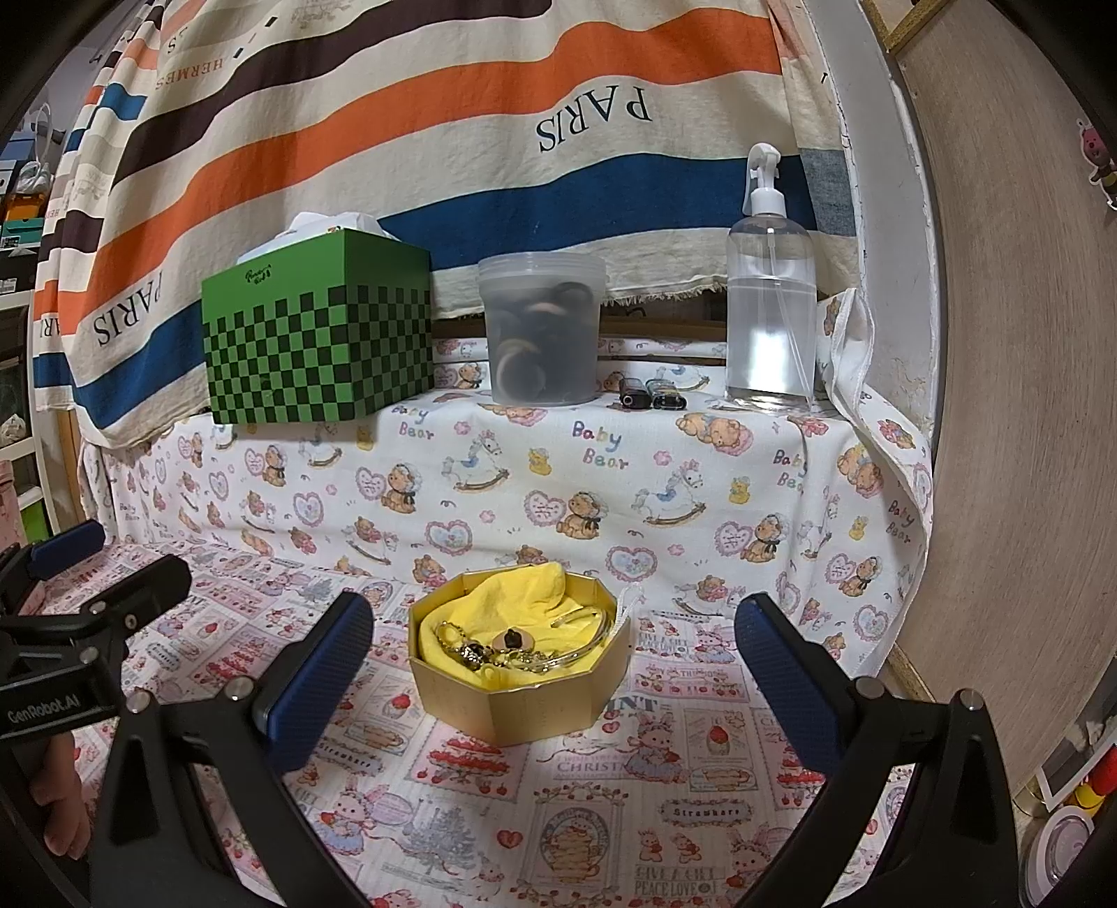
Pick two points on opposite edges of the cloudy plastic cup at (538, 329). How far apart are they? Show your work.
Physical size ≈ 7.8 cm
Edge pixels: (486, 329), (598, 329)
Size in pixels = 598 − 486 = 112 px
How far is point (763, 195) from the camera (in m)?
0.237
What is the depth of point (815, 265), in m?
0.246
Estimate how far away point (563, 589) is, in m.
0.266
